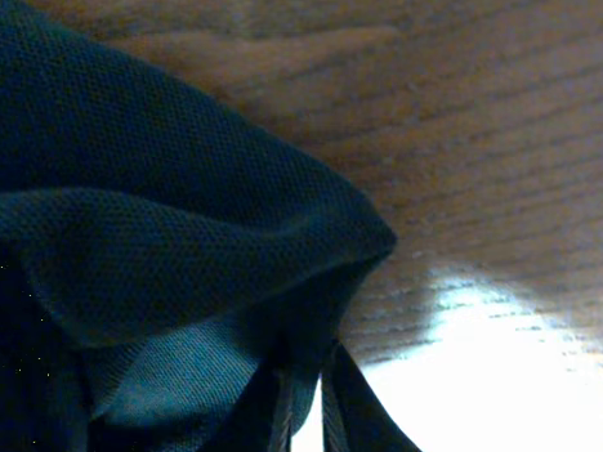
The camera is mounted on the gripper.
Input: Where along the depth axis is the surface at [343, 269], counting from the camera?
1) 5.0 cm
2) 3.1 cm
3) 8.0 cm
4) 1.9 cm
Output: 3)
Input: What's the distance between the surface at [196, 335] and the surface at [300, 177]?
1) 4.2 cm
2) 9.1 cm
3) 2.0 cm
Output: 1)
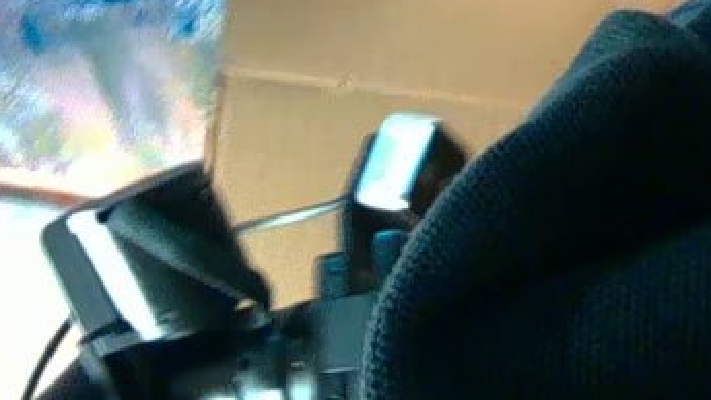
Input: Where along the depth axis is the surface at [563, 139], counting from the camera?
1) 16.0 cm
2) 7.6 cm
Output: 2)
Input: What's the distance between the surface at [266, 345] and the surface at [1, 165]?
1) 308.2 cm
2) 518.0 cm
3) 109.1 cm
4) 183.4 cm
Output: 3)
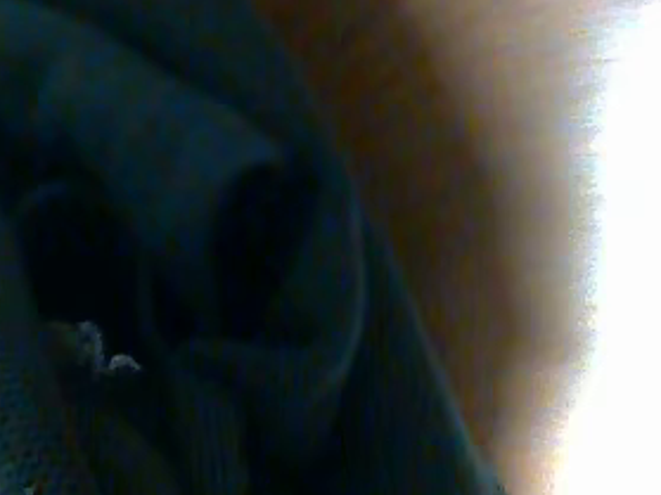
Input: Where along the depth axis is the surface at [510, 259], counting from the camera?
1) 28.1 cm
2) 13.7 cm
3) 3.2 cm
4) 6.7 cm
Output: 2)
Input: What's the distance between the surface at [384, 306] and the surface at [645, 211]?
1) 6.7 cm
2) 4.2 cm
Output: 2)
